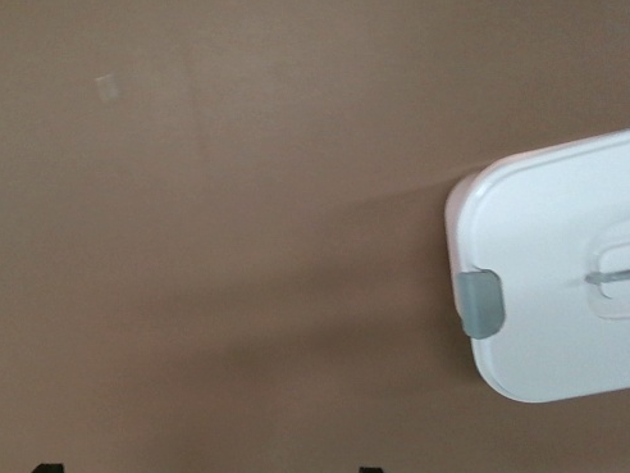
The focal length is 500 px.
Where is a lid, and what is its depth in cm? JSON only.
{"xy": [549, 227], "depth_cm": 44.1}
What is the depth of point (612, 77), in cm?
53.9
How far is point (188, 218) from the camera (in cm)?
60.9
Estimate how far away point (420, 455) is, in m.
0.675
